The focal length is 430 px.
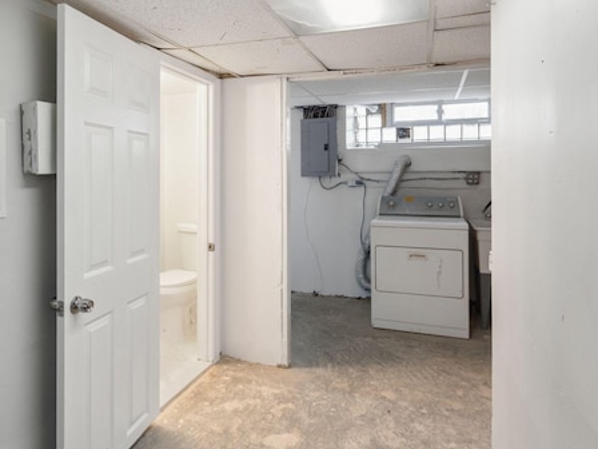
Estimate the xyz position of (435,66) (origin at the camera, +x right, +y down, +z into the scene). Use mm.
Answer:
(807, -952, 2693)

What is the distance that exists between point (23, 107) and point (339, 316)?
10.7ft

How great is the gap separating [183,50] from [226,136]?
0.83 metres

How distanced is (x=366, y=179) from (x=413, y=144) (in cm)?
61

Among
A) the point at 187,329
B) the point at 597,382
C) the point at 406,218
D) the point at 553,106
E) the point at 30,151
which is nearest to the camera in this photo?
the point at 597,382

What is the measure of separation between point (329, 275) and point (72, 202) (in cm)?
357

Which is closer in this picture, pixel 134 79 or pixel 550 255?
pixel 550 255

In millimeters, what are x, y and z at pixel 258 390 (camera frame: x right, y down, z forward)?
(-255, 1003, 2597)

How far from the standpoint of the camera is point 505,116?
1430 millimetres

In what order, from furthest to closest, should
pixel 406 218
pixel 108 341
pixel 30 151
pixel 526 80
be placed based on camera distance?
pixel 406 218, pixel 108 341, pixel 30 151, pixel 526 80

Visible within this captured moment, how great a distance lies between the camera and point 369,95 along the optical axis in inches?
161

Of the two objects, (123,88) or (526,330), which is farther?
(123,88)

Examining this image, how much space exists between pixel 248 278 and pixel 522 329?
2.00m

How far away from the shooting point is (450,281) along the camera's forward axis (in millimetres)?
3635

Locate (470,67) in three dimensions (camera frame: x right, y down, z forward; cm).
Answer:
(98, -92, 264)

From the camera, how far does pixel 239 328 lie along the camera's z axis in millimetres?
3031

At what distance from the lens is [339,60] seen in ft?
8.27

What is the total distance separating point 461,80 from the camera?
3.56m

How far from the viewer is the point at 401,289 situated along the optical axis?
3.76 meters

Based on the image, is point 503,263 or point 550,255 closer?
point 550,255

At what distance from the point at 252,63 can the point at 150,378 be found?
183cm

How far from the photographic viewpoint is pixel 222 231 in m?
3.00

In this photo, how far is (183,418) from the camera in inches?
88.3
